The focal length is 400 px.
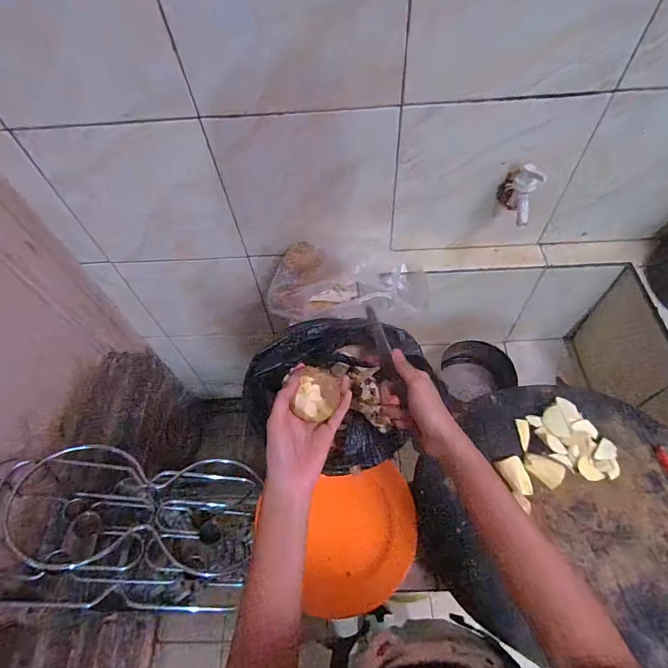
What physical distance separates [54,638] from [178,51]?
1045 millimetres

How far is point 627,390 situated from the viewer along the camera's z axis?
0.831 m

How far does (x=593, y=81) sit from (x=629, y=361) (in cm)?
53.3

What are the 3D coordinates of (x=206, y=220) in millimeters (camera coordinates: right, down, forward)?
(-245, -219, 775)

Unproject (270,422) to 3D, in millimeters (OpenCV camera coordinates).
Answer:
(-66, 92, 417)

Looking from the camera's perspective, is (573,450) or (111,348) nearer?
(573,450)

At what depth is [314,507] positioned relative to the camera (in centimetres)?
57.2

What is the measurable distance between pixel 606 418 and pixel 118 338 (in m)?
1.062

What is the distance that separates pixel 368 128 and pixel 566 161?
33.9cm

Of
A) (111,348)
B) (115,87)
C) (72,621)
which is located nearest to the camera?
(115,87)

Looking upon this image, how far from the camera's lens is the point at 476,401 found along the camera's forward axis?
23.72 inches

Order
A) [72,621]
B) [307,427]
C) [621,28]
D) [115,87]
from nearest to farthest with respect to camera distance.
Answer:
1. [307,427]
2. [621,28]
3. [115,87]
4. [72,621]

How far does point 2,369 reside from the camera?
789mm

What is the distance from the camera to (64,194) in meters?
0.715

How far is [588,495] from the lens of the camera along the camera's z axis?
1.691ft

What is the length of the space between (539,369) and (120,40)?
105.0cm

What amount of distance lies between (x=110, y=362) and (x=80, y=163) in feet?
1.730

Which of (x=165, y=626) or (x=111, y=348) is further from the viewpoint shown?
(x=165, y=626)

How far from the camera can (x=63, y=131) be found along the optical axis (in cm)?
62.1

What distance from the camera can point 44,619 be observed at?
30.08 inches

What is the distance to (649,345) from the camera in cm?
74.5

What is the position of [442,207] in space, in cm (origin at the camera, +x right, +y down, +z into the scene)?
(19.2, -22.5, 71.5)

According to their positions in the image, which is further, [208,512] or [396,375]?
[208,512]
